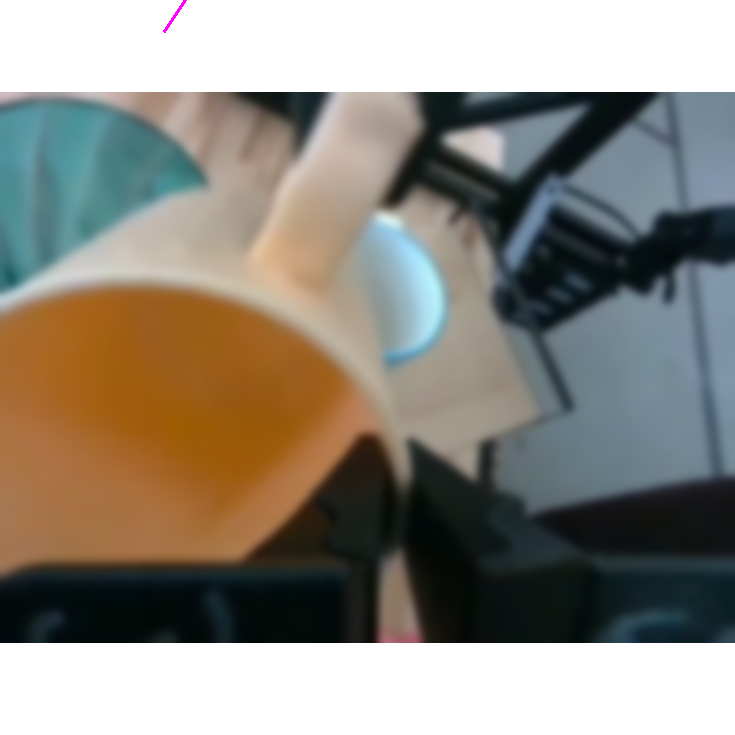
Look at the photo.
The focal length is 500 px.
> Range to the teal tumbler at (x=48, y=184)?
About 0.177 m
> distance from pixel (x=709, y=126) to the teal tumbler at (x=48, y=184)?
About 4.228 m
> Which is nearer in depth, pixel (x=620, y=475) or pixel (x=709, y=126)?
Pixel (x=620, y=475)
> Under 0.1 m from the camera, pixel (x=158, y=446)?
No
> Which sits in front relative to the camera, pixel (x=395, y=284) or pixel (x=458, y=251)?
Pixel (x=395, y=284)
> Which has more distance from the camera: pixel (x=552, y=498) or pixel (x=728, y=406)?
Pixel (x=728, y=406)
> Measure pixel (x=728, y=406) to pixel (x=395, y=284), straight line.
About 2.617 m
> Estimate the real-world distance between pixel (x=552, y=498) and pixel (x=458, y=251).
About 1.460 m
